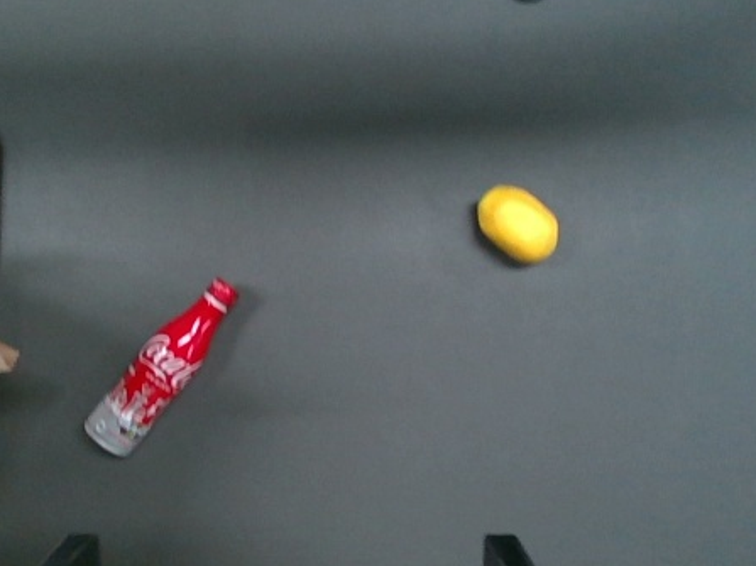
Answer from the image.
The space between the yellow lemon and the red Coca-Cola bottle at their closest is 0.24 metres.
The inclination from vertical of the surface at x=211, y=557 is 90°.
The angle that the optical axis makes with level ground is 85°.
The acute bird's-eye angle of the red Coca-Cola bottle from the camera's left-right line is 51°.
